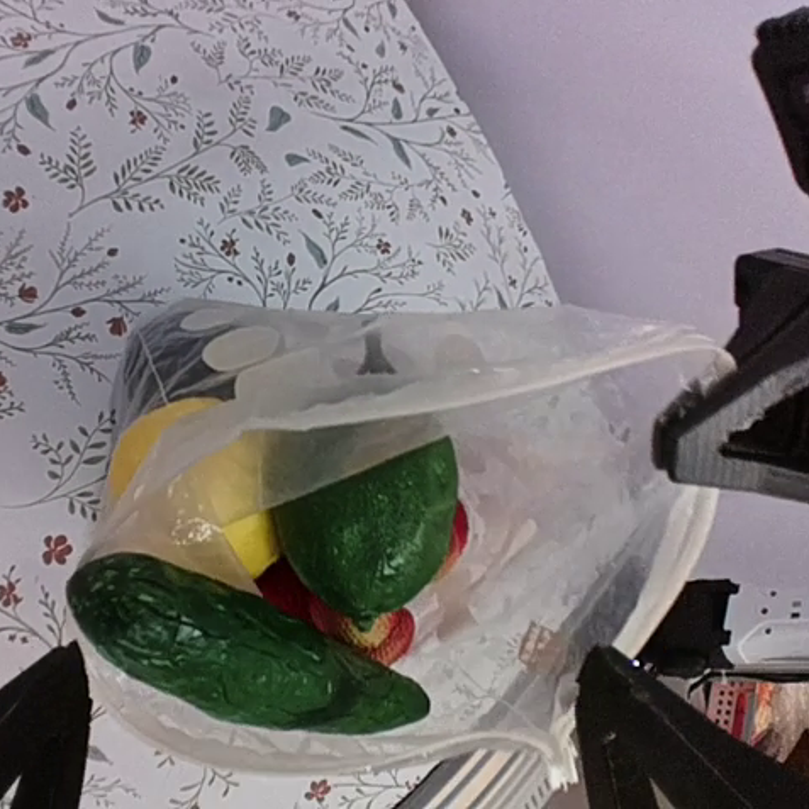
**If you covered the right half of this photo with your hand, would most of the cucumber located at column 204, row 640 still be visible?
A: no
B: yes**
B

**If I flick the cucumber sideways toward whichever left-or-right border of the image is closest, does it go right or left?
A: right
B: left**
B

